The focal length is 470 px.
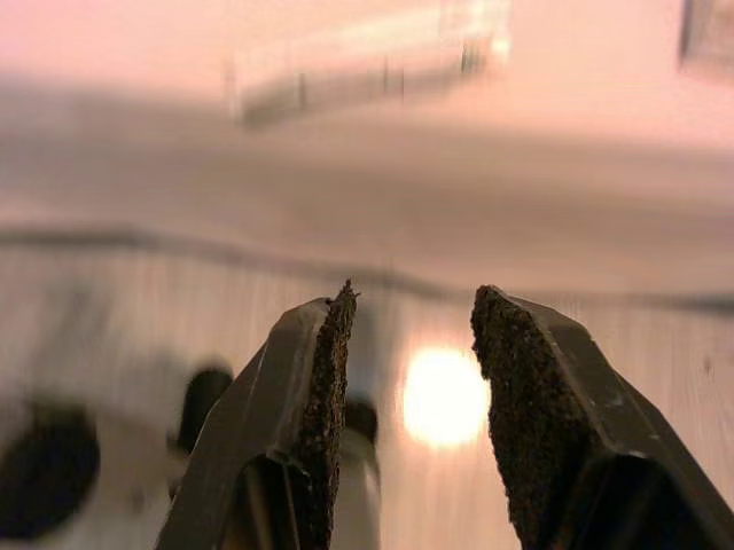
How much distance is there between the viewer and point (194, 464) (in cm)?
6.3

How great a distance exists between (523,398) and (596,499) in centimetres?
1.9

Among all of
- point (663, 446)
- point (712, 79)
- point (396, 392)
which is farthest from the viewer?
point (396, 392)

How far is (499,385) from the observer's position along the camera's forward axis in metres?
0.094

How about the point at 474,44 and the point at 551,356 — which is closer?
the point at 551,356

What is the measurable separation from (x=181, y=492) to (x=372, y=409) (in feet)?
1.941

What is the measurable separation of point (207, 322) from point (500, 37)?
1.728 ft

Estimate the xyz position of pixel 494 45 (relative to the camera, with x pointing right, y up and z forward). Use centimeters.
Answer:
(6.6, 11.5, 23.7)

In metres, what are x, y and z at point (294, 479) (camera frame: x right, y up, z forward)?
(-0.009, -0.027, 0.061)

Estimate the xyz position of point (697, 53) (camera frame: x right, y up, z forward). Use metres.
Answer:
(0.161, 0.105, 0.224)

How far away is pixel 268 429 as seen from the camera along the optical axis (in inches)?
2.43

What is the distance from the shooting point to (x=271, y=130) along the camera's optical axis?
0.879ft

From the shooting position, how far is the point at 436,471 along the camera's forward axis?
23.46 inches

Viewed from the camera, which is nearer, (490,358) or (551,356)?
(551,356)

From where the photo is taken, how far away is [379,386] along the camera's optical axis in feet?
2.087

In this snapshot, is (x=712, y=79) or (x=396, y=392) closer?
(x=712, y=79)

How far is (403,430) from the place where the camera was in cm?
61.6

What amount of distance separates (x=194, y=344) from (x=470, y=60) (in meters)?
0.524

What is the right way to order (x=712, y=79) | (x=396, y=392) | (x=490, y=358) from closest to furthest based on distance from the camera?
(x=490, y=358)
(x=712, y=79)
(x=396, y=392)

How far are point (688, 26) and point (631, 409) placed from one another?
243 mm

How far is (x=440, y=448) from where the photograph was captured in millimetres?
602

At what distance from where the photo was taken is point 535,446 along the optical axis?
0.072m

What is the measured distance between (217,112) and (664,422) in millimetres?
260
